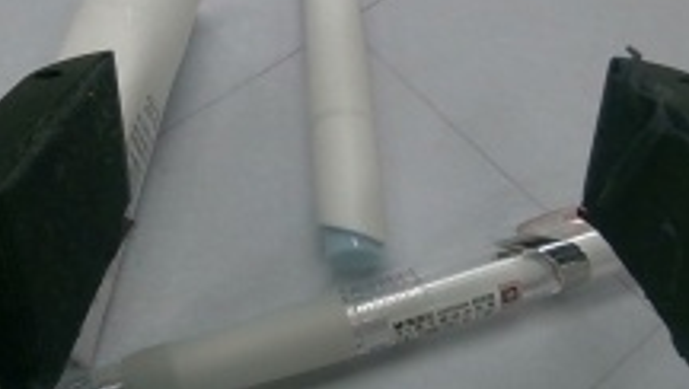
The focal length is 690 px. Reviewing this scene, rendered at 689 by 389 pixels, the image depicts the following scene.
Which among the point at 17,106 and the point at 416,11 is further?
the point at 416,11

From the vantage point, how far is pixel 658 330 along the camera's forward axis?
127 mm

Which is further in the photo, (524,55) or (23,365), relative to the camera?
(524,55)

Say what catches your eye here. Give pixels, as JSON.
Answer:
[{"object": "clear pen", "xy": [323, 336]}]

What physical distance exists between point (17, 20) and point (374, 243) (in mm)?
107

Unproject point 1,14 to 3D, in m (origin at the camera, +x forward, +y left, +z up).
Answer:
(0.165, 0.085, 0.045)

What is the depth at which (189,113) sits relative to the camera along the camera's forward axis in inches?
5.92

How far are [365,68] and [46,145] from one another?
0.084m

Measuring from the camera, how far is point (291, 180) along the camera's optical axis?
0.467 feet

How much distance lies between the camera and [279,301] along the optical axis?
13.0 centimetres

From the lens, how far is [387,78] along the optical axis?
0.155 m

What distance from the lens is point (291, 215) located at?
0.453ft

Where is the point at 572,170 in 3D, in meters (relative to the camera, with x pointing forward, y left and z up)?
(0.143, -0.046, 0.005)

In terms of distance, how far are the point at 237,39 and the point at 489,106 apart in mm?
60

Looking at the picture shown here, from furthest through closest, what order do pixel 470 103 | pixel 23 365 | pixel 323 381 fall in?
pixel 470 103, pixel 323 381, pixel 23 365

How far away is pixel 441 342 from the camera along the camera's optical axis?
125 mm

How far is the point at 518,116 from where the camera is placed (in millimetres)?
149

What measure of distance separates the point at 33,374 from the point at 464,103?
0.338ft
